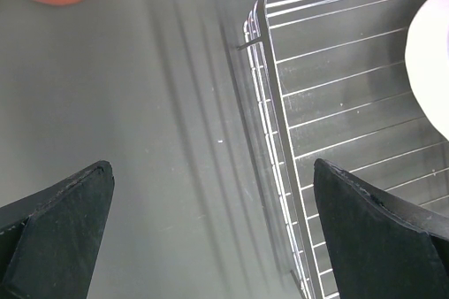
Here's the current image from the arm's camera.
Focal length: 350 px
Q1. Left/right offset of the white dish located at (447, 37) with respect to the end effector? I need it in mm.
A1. right by 199 millimeters

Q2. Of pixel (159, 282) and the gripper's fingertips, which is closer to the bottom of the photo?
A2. pixel (159, 282)

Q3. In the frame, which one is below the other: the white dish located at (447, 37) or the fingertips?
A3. the fingertips

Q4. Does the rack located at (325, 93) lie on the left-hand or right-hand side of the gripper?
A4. right

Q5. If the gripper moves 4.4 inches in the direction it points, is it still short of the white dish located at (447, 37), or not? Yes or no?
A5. yes

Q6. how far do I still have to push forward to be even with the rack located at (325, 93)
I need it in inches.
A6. 6.4 inches

